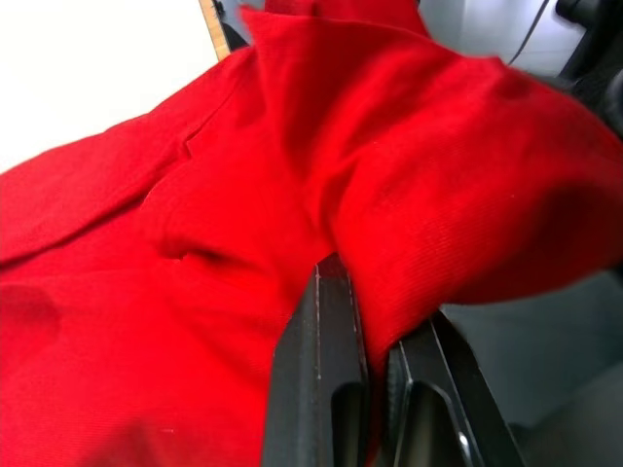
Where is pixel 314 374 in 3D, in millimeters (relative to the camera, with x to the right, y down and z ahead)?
(1, 23, 61)

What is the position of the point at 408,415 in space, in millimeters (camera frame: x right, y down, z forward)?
(16, 30, 61)

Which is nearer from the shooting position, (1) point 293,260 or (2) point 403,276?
(2) point 403,276

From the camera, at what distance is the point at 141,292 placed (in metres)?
0.119

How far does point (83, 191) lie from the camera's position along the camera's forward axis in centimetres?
16.3

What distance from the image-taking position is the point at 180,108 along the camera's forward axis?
16.0cm

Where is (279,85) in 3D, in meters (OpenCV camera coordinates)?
(-0.008, -0.039, 0.100)

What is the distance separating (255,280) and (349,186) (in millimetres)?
42

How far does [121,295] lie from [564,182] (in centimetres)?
12.2

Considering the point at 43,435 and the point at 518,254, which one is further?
the point at 43,435

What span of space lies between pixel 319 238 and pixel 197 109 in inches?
3.52

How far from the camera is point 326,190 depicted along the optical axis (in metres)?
0.093

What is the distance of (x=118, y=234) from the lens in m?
0.149

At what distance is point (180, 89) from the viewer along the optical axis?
164 mm

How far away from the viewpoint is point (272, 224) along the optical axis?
110 mm

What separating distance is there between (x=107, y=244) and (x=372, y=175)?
0.117 m

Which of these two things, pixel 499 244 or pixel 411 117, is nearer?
pixel 499 244

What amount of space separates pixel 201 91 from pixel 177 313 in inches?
3.67

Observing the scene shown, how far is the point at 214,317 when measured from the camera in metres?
0.106

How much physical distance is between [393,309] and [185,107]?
0.433ft

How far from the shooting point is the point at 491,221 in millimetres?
64
